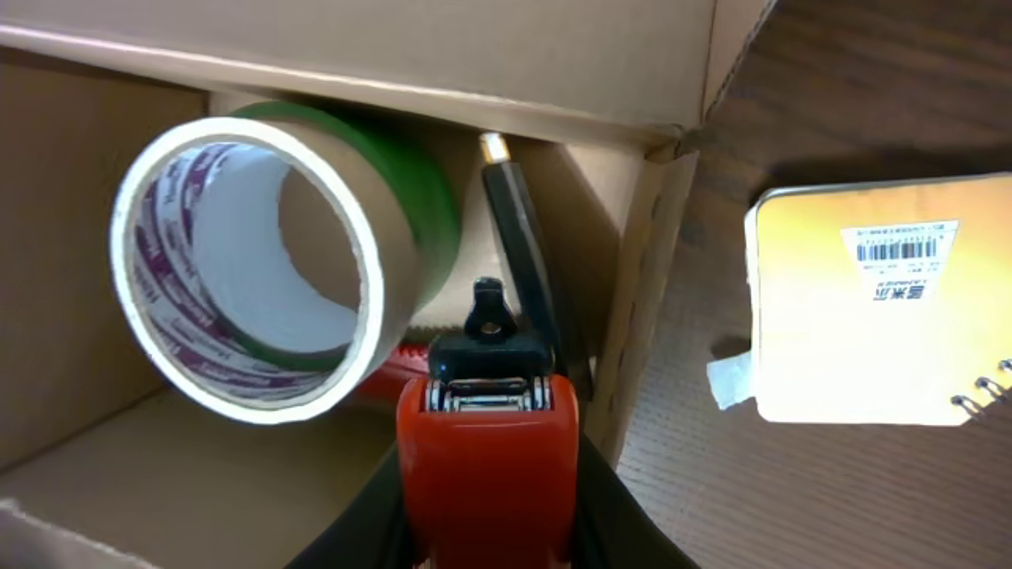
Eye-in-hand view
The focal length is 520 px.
Q: To centre the tape roll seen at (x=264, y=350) in the photo, should the tape roll be slid left or right, as seen from the camera?
A: right
Q: Suppose the yellow notepad got nudged directly away from the tape roll. Would it move to the left or right in the image?
A: right
Q: After spinning the image a full circle, would the yellow notepad lie right or left of centre?
A: right
Q: Would tapping the box seen at (x=201, y=490) from the left move it closer to the middle of the image?
A: yes
